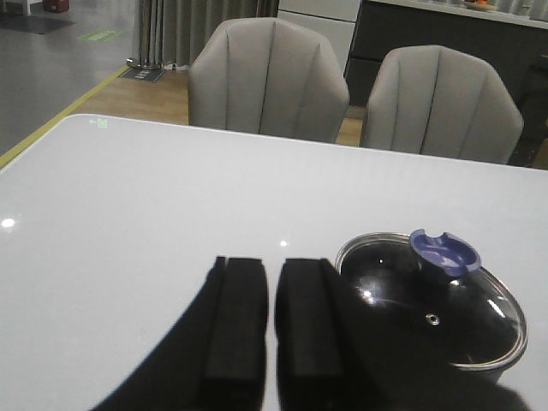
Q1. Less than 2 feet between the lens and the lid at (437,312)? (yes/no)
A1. Yes.

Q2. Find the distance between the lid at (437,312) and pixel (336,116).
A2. 3.0 feet.

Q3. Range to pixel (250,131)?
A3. 4.3 feet.

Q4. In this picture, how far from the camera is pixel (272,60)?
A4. 4.1 feet.

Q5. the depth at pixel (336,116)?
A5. 4.0 feet.

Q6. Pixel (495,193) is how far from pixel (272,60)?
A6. 2.4 feet.

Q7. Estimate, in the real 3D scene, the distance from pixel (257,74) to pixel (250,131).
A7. 0.6 feet.

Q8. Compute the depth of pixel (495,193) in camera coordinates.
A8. 2.7 feet.

